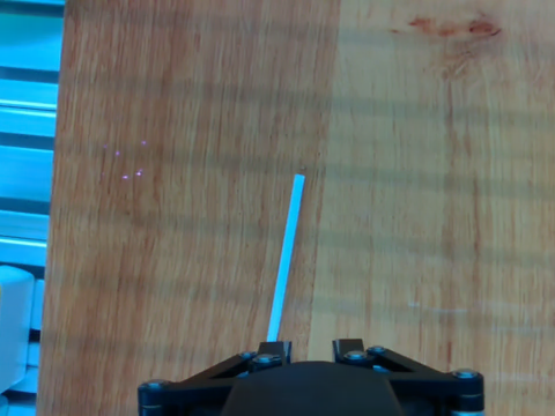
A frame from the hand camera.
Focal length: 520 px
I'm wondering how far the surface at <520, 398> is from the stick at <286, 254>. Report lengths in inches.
Close to 6.4 in.
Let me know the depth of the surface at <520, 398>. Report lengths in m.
The camera is 0.298 m from the surface at <520, 398>.
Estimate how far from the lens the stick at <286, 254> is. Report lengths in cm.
That's 31.2 cm.
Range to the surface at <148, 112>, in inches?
It's 12.6 in away.
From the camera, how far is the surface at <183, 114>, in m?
Estimated at 0.318 m.
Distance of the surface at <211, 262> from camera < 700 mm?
yes
